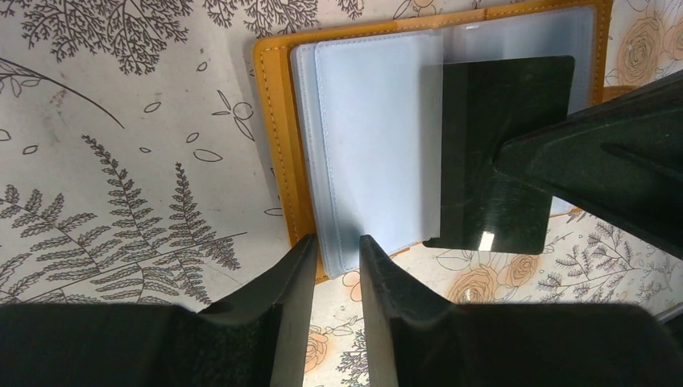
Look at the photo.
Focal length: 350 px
- From where this photo was taken, how far away is the point at (269, 247)? Give it in centimetres.
= 14.7
- Depth to the point at (303, 345), please. Give it in centimetres.
= 10.5
- How far does the dark credit card near (482, 113) sit from the card holder near (278, 145)? Give it in centimetres.
= 8.3
- Is the point at (494, 101) set back farther from the camera than the point at (616, 278)?
= nope
- The dark credit card near (482, 113) — depth? Give it in centimetres.
= 14.0
